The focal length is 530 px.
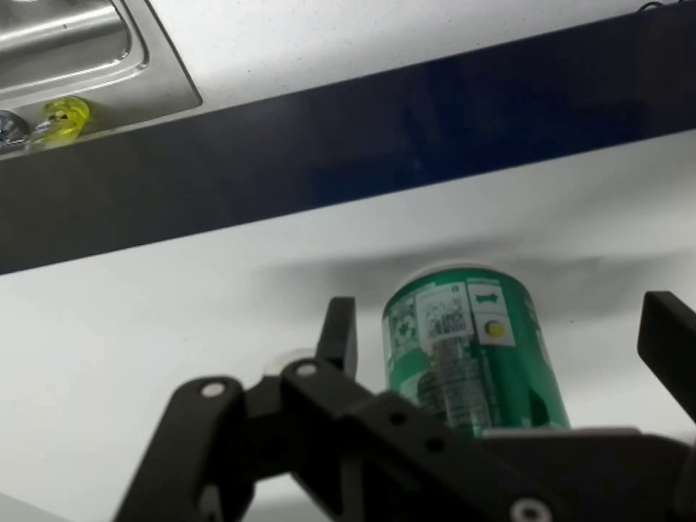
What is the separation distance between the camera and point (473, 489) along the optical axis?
72mm

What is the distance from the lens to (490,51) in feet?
0.647

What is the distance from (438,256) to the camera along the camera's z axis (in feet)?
0.580

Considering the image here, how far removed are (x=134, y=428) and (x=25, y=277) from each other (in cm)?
11.2

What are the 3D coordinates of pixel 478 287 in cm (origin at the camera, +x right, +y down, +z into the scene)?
(4.2, 0.9, 16.9)

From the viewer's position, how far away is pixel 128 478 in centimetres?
31.4

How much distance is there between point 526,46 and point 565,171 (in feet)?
0.222

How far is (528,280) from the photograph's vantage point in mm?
186

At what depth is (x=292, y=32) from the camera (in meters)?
0.779

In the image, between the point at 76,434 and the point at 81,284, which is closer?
the point at 81,284

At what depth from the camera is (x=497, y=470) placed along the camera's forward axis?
75 mm

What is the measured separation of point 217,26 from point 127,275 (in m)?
0.691

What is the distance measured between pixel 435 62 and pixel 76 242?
0.470ft

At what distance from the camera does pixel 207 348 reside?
8.52 inches

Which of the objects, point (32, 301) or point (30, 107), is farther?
point (30, 107)

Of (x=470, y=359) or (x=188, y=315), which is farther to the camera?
(x=188, y=315)

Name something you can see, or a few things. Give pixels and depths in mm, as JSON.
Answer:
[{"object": "white shelf", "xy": [112, 341], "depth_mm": 213}]

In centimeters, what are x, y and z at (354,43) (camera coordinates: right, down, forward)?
(1.1, -32.6, 79.1)
